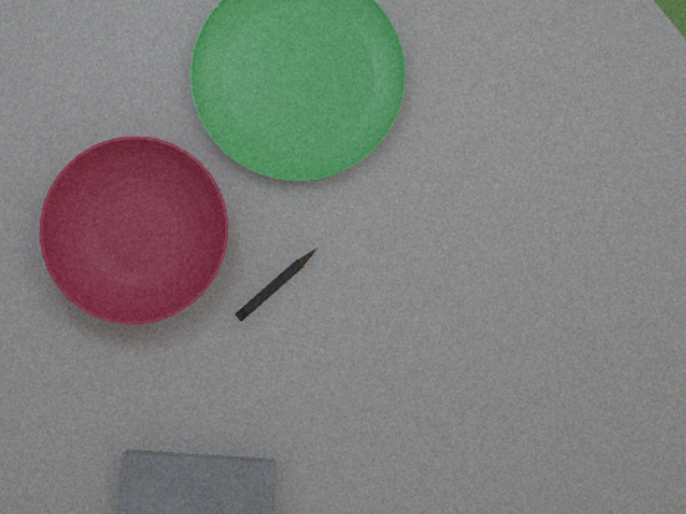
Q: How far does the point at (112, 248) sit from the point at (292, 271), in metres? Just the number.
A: 0.175
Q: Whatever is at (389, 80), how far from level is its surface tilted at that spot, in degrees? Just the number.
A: 19
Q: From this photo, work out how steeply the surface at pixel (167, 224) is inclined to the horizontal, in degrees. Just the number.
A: 0
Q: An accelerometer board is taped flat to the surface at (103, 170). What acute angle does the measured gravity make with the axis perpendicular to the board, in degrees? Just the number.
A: 41
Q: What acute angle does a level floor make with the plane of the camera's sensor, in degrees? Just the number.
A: 3
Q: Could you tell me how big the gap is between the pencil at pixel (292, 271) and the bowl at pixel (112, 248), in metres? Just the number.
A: 0.045
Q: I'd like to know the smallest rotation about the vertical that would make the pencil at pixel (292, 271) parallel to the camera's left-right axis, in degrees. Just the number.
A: 41
